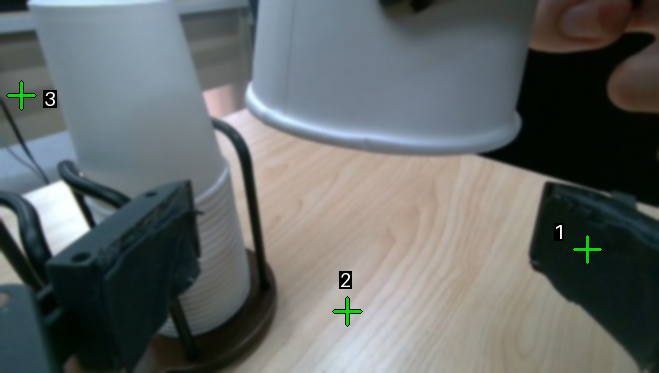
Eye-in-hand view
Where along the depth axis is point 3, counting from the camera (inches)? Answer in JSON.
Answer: {"value_in": 44.4}
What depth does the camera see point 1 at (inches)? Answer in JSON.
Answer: {"value_in": 2.9}
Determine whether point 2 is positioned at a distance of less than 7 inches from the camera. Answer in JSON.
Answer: {"value": false}
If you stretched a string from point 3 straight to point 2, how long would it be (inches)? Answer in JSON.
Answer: {"value_in": 56.3}
